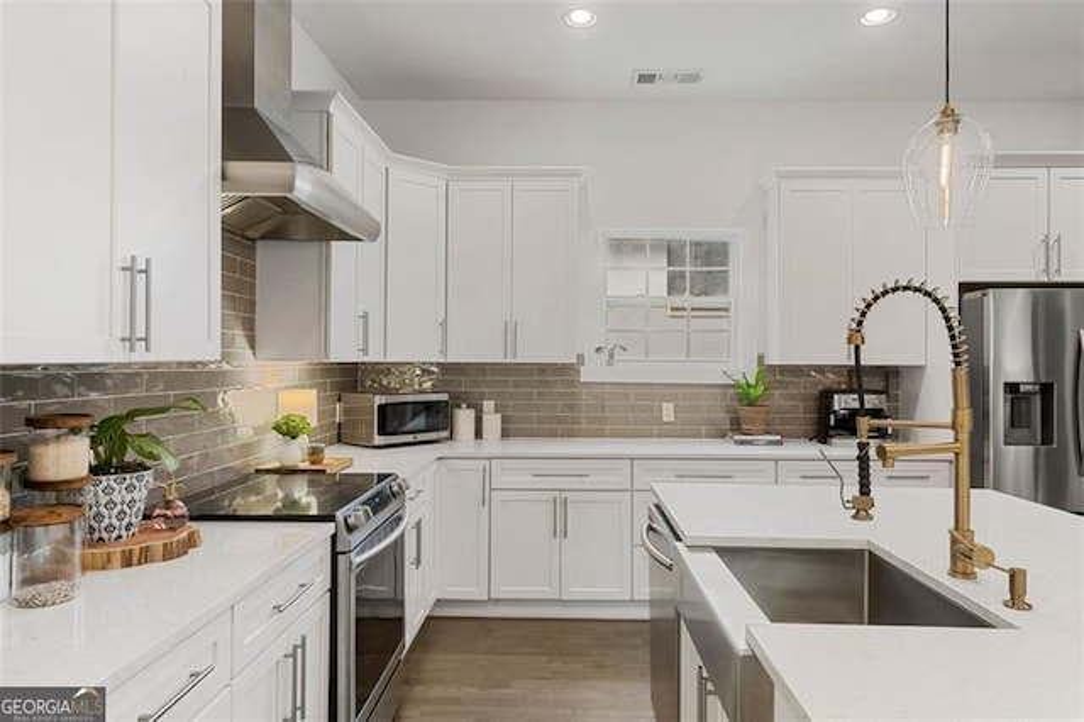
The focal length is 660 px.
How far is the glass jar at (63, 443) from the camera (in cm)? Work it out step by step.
Endpoints: (59, 413), (59, 482)
Physical size ≈ 15.1 cm
Apparent size = 482 − 413 = 69 px
Distance from the camera = focal length × physical size ÷ apparent size = 660 × 15.1 ÷ 69 = 144.4 cm
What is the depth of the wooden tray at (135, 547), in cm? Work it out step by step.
Endpoints: (81, 555), (200, 534)
Physical size ≈ 28.6 cm
Apparent size = √((200 − 81)² + (555 − 534)²) = 121 px
Distance from the camera = focal length × physical size ÷ apparent size = 660 × 28.6 ÷ 121 = 156.0 cm
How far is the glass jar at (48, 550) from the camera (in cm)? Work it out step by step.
Endpoints: (47, 505), (47, 607)
Physical size ≈ 19.9 cm
Apparent size = 607 − 505 = 102 px
Distance from the camera = focal length × physical size ÷ apparent size = 660 × 19.9 ÷ 102 = 128.8 cm
